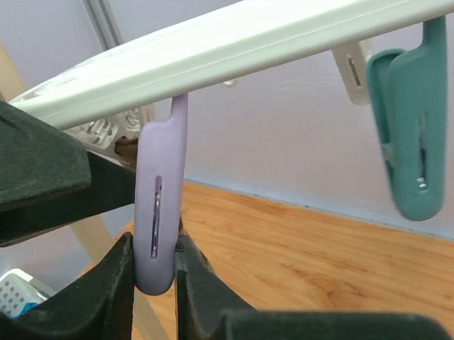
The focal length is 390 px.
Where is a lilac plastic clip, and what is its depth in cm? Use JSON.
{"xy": [161, 144], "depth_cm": 12.0}
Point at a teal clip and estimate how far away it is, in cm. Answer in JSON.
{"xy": [406, 73], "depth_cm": 11.5}
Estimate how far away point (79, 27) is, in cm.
70.2
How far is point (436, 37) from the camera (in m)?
0.110
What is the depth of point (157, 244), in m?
0.126
